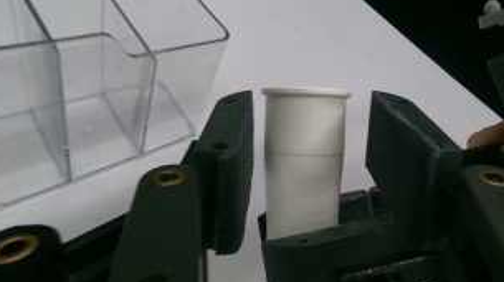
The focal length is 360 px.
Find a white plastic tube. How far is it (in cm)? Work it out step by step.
Pixel: (306, 111)
Opposite edges: (265, 163), (342, 163)
Span in pixels = 342 - 265 = 77 px
Actual span: about 2.3 cm
Depth = focal length * actual span / span in pixels = 360 * 2.3 / 77 = 10.8 cm
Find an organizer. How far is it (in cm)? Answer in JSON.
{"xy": [81, 37], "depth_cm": 13.3}
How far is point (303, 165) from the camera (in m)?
0.104
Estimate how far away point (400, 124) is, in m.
0.081
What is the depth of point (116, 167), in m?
0.212
